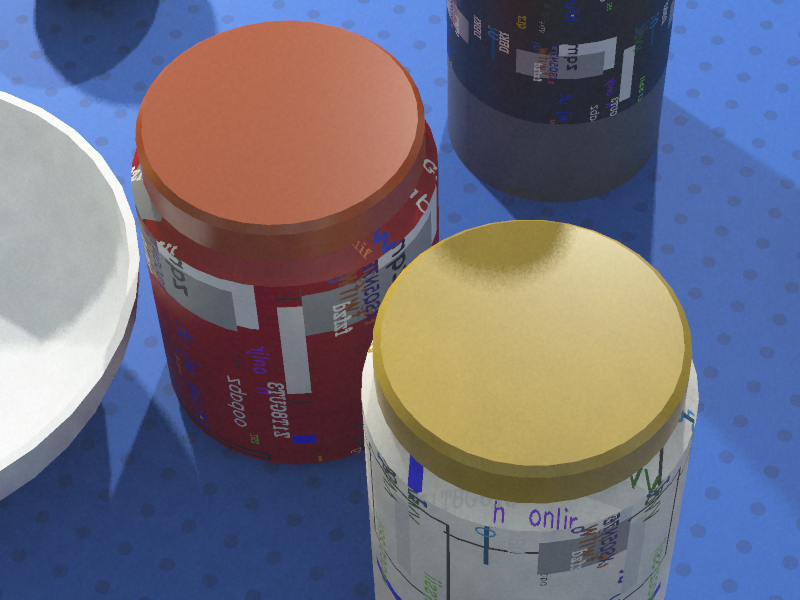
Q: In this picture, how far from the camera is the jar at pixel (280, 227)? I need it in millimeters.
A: Approximately 518 mm.
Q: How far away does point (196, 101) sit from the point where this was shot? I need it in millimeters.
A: Approximately 546 mm.
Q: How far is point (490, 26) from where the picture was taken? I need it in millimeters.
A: Approximately 617 mm.
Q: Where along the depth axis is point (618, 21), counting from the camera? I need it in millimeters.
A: Approximately 607 mm.
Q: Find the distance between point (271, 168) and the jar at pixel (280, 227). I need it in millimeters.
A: Approximately 21 mm.
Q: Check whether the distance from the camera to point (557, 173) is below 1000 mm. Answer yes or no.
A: Yes.
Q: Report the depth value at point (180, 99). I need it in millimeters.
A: Approximately 546 mm.
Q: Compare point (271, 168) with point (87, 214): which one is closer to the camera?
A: Point (271, 168).
